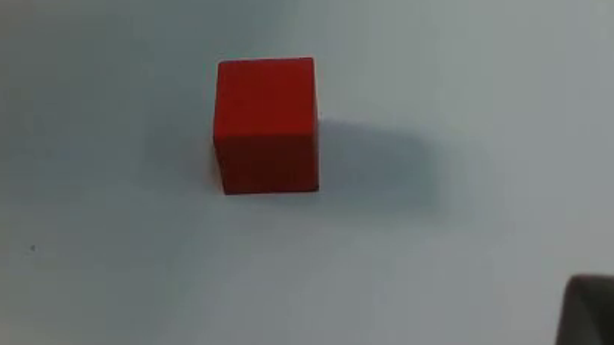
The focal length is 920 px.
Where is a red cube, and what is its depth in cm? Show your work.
Location: (266, 117)
Endpoints: (265, 59), (265, 192)
Span in the image = 192 - 59 = 133 px
Physical span ≈ 6.9 cm
Distance from the camera = focal length * physical span / span in the image = 920 * 6.9 / 133 = 47.7 cm
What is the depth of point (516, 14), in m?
0.545
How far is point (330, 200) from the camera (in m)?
0.471
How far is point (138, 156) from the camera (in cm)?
50.2
